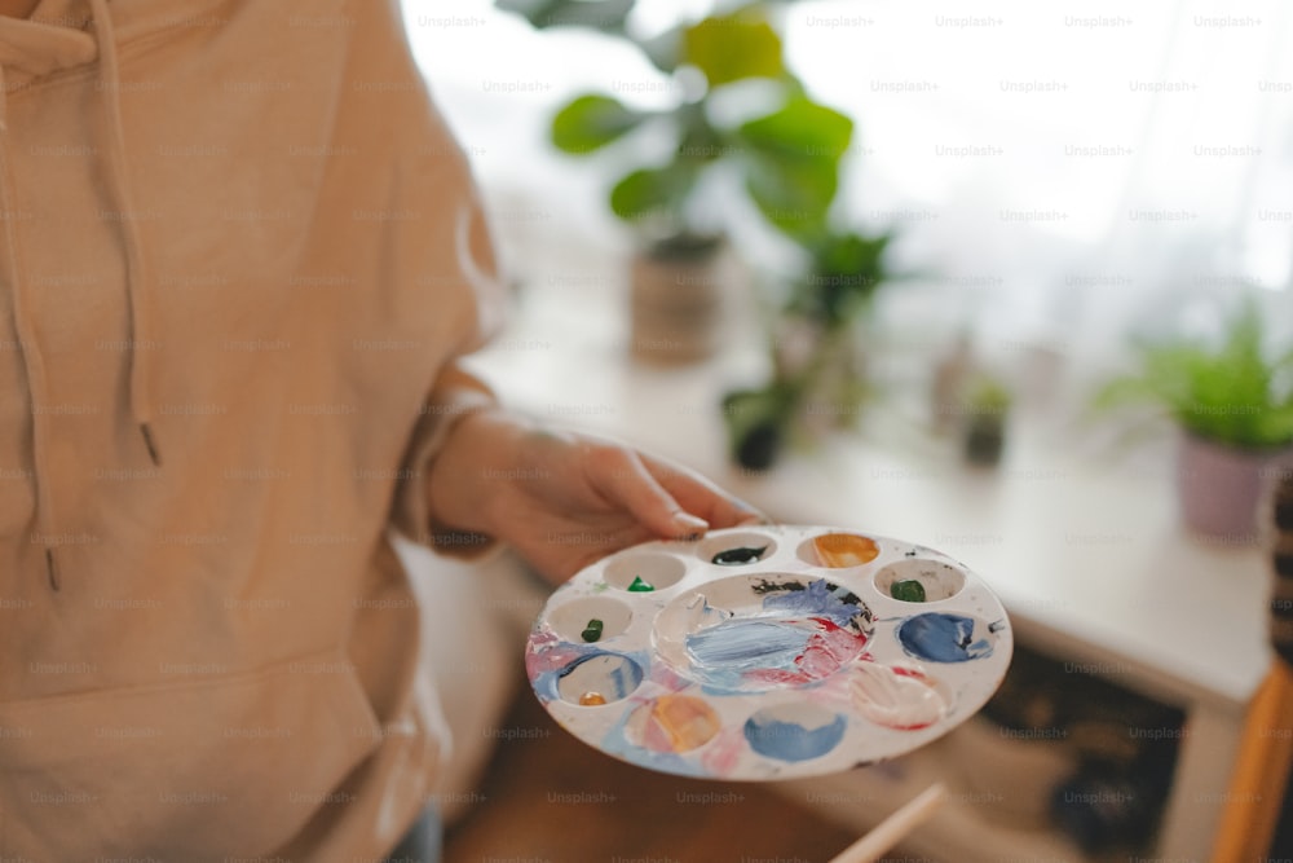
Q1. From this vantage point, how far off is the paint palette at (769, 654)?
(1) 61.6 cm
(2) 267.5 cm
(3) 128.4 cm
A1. 1

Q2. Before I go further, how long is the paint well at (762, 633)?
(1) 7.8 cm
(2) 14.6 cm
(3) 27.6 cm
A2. 1

